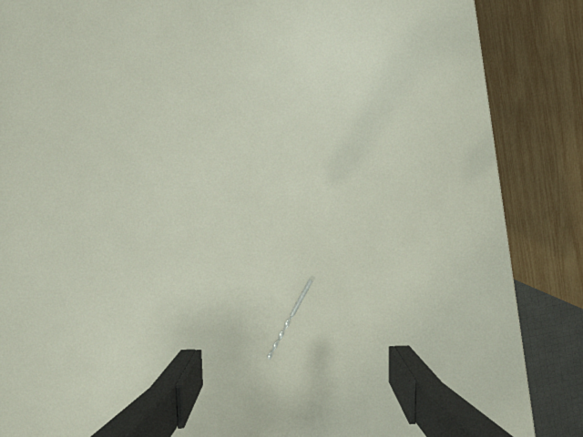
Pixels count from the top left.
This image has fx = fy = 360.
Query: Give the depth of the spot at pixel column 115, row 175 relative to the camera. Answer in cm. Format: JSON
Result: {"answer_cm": 23.0}
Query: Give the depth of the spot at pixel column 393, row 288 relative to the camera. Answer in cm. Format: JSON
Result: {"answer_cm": 24.1}
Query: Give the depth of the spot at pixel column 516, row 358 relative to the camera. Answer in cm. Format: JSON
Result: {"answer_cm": 24.8}
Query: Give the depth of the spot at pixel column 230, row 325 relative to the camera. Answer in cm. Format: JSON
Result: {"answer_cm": 24.2}
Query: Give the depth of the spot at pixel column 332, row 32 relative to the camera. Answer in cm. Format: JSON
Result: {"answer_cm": 22.3}
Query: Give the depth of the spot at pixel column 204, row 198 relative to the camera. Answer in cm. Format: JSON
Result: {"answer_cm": 23.2}
